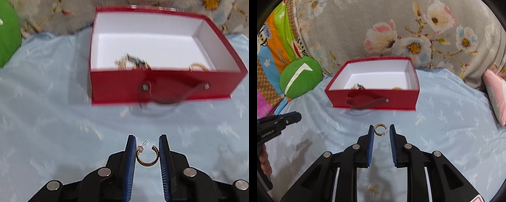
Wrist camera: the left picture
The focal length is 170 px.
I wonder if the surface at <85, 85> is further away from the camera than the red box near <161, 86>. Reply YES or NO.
YES.
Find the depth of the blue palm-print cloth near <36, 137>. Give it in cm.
26.7
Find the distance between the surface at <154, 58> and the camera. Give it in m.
0.418
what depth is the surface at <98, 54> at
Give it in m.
0.412
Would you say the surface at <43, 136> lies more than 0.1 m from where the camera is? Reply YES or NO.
YES.
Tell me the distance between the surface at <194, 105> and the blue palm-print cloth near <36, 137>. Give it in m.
0.315
